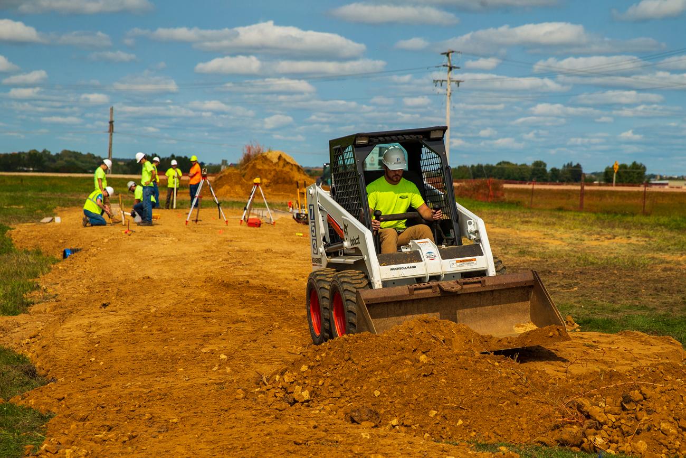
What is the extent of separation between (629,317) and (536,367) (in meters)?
3.63

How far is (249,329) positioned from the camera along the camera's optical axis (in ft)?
32.4

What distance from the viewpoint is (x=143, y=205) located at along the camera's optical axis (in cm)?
2069

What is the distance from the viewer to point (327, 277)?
8656 millimetres

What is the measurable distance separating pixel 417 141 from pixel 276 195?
3392 centimetres

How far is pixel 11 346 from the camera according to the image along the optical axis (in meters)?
9.21

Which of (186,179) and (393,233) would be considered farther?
(186,179)

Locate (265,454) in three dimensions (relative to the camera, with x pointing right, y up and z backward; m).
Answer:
(-0.55, -1.60, -5.21)

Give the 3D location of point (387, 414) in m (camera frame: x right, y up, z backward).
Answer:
(0.37, -1.55, -6.12)

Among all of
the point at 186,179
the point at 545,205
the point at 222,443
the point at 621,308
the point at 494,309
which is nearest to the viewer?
the point at 222,443

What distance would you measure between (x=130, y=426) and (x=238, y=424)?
36.0 inches

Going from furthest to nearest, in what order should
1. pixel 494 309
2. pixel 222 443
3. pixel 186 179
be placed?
pixel 186 179
pixel 494 309
pixel 222 443

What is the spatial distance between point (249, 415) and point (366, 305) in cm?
171

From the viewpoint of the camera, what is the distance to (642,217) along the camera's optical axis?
2967 centimetres

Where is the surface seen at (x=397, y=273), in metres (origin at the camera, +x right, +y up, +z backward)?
(0.58, -0.48, -7.83)

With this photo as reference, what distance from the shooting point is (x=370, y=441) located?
216 inches

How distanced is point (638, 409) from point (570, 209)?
30.4m

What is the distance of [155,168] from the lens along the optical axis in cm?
2209

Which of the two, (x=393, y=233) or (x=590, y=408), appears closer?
(x=590, y=408)

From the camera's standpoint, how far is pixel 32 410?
6.73m

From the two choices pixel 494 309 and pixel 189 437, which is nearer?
pixel 189 437

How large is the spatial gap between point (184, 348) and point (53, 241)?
1160cm

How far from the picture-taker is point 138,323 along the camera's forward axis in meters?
10.2
